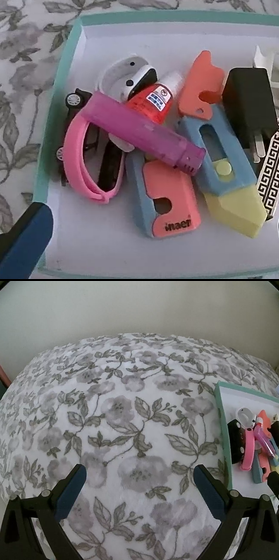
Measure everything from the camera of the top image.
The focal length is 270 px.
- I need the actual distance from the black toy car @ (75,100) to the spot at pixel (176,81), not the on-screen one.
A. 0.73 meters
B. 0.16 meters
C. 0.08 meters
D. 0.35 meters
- C.
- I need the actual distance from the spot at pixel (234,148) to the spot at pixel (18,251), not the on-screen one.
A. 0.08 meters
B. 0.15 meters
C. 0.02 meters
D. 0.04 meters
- B.
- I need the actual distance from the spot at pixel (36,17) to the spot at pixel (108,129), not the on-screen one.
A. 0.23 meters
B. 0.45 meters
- A.
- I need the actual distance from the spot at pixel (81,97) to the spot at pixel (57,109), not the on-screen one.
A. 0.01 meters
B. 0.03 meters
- B.
